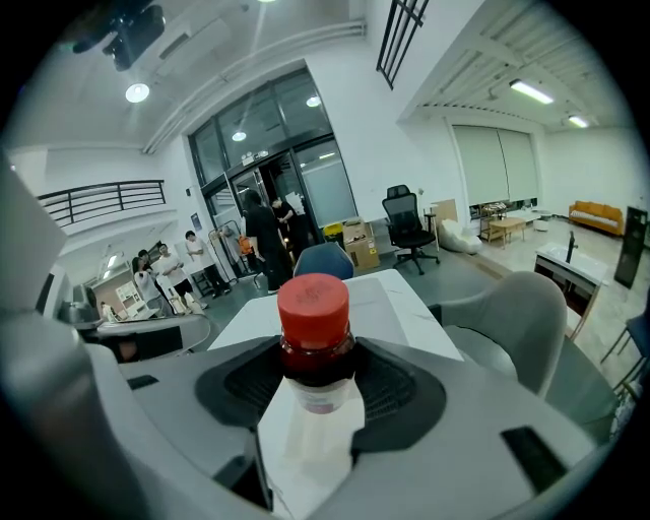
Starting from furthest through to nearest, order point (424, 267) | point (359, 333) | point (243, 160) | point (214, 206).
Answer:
point (214, 206)
point (243, 160)
point (424, 267)
point (359, 333)

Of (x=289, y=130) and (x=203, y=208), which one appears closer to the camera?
(x=289, y=130)

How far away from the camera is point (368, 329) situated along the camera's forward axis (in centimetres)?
25.0

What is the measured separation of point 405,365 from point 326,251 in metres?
1.028

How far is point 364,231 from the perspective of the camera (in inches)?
95.76

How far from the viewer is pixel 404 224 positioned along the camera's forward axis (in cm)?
203.5

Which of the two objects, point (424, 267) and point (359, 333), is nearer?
point (359, 333)

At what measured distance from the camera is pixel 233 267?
12.472 ft

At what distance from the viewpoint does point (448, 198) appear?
2.408 meters

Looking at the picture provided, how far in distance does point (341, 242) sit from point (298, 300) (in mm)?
2902

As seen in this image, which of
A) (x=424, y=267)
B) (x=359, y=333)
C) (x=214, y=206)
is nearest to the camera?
(x=359, y=333)

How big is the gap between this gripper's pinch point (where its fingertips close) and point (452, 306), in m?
0.603

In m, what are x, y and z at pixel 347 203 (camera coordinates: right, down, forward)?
(0.528, -1.214, 2.957)

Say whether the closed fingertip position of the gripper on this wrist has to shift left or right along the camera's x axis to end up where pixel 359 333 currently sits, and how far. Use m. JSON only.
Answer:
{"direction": "right", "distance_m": 0.072}

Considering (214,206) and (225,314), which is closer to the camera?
(225,314)

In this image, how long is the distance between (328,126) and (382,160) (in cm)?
125.8

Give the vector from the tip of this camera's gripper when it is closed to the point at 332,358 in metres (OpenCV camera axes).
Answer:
(0.015, 0.019, 0.000)

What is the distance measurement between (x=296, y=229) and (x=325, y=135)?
6.584 ft

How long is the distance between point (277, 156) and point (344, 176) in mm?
1438

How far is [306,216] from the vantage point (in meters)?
3.162

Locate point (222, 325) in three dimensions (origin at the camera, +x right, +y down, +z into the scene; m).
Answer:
(-1.569, 0.984, 2.102)

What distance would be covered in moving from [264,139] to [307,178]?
134.4 cm

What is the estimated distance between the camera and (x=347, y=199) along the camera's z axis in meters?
2.927

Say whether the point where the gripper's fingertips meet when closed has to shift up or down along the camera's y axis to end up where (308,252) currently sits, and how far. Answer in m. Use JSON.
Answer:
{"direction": "up", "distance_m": 0.137}

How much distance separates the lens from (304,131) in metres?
2.525

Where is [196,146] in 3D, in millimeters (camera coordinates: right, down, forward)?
(-3331, -3118, 2797)

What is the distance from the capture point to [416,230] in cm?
201.1
